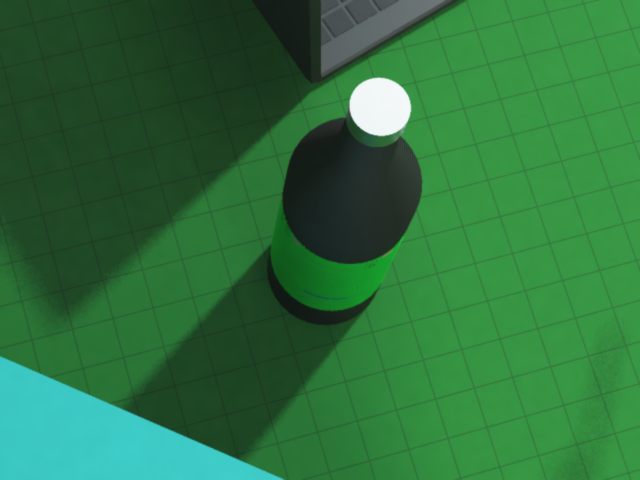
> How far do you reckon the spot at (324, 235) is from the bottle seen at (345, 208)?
Close to 2.8 cm.
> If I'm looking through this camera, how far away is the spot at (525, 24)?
Depth: 116.1 cm.
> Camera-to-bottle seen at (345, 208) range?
Maybe 88.6 cm.
